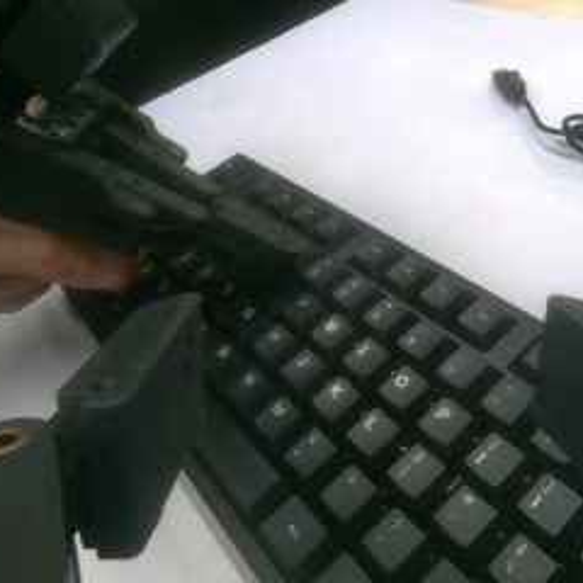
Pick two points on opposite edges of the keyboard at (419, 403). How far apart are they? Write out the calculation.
Actual size ≈ 12.7 cm
Opposite edges: (235, 541), (533, 319)
Size in the image = √((533 − 235)² + (541 − 319)²) = 372 px
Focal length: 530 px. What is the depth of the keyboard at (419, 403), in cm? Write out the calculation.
Depth = focal length × actual size ÷ size in the image = 530 × 12.7 ÷ 372 = 18.1 cm
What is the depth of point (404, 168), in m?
0.309
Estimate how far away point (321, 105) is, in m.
0.384
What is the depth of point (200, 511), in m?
0.186
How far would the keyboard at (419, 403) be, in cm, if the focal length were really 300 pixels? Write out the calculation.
Depth = focal length × actual size ÷ size in the image = 300 × 12.7 ÷ 372 = 10.2 cm
